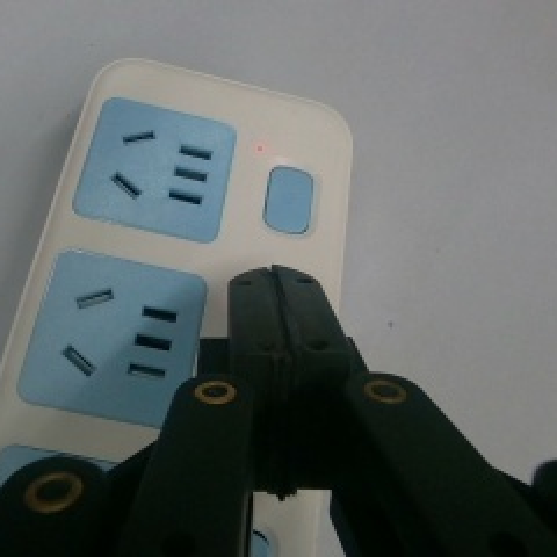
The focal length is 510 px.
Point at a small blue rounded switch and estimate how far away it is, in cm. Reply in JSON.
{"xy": [288, 200], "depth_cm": 12.5}
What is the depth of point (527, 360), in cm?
15.5
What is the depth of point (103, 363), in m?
0.105
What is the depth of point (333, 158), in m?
0.131
